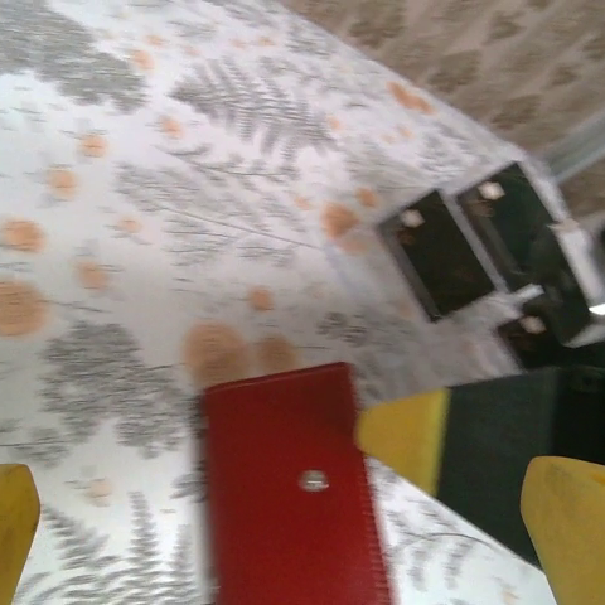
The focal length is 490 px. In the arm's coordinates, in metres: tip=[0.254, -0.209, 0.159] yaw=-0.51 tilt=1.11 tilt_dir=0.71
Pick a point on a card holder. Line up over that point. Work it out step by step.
Card holder: at (293, 492)
Spot straight below the gripper: (71, 546)
Offset right in the picture ~ 0.078 m
Offset up in the picture ~ 0.022 m
Picture right, in the arm's axes = (cos(yaw), sin(yaw)) = (cos(-0.51), sin(-0.51)) = (0.873, -0.488)
Picture up, in the arm's axes = (-sin(yaw), cos(yaw)) = (0.488, 0.873)
Move = offset right * picture right + offset up * picture up = 0.078 * (0.873, -0.488) + 0.022 * (0.488, 0.873) = (0.079, -0.019) m
Target = tip + move = (0.254, -0.209) + (0.079, -0.019) = (0.333, -0.228) m
Length of the move = sqrt(0.079**2 + (-0.019)**2) = 0.081 m
Lined up before the move (within 0.02 m)? 0.081 >= 0.02, so no
